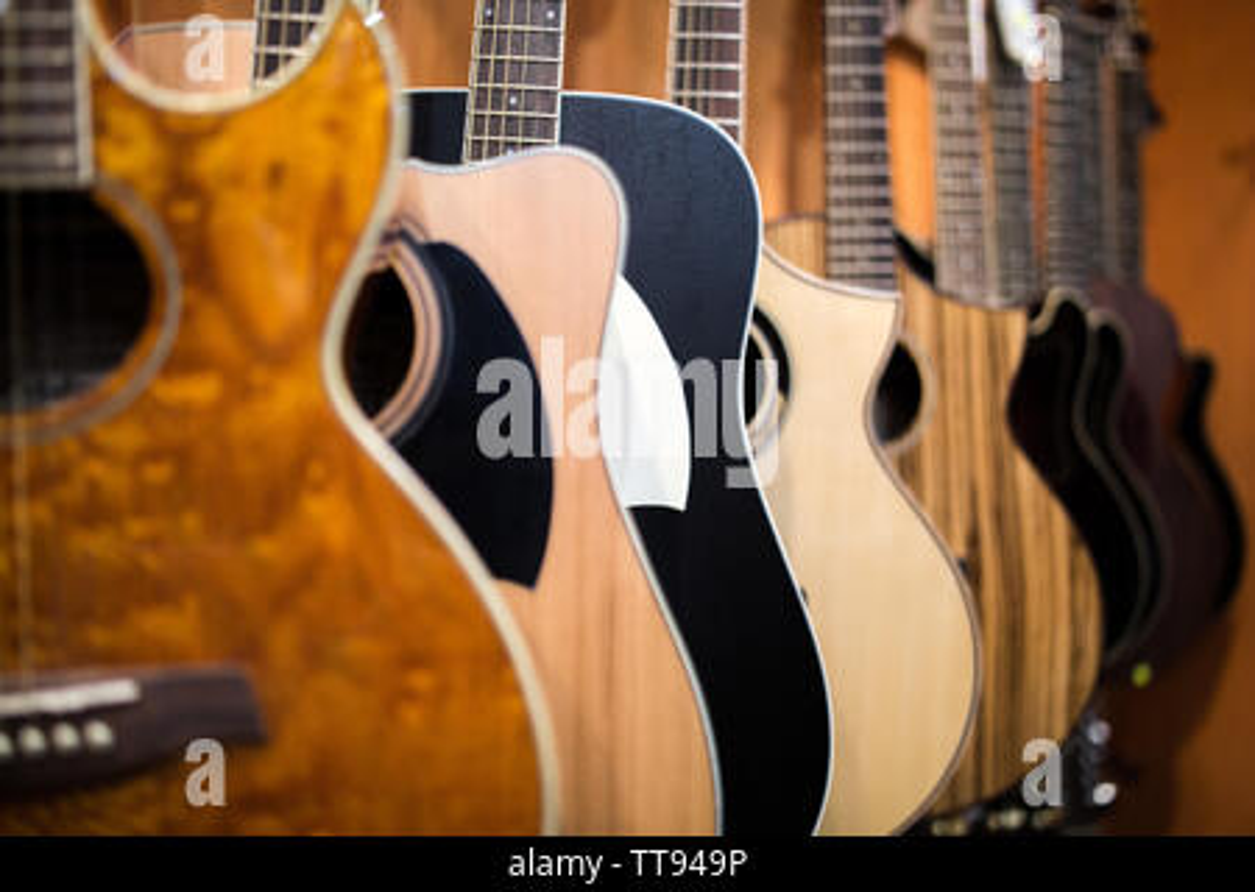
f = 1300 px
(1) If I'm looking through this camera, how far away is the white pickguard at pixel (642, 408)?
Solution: around 0.90 m
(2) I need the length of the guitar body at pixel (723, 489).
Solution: around 0.53 m
